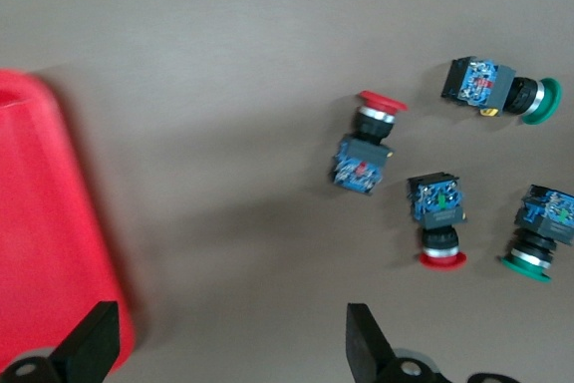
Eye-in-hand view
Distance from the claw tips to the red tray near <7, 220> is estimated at 26.6 cm.
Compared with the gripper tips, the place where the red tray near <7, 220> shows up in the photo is higher.
